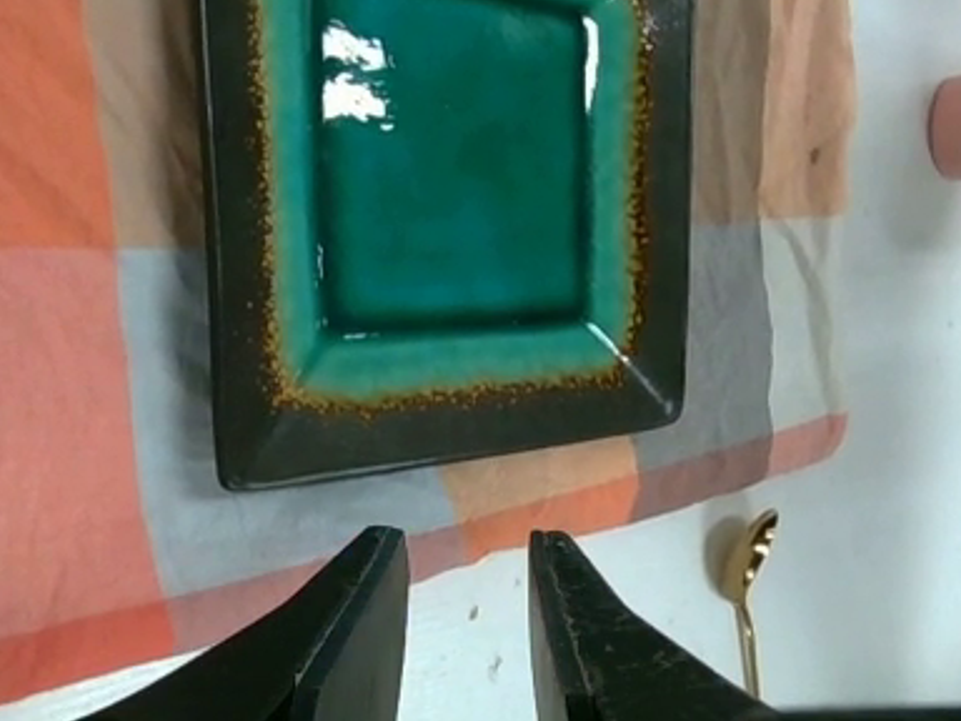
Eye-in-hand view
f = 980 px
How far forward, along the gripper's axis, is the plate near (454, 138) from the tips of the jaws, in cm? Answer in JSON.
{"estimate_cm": 21}
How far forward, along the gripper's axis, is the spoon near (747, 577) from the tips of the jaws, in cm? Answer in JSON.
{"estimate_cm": 17}
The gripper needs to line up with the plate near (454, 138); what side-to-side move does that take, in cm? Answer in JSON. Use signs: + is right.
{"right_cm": -1}
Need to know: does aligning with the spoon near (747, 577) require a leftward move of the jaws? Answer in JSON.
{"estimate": false}
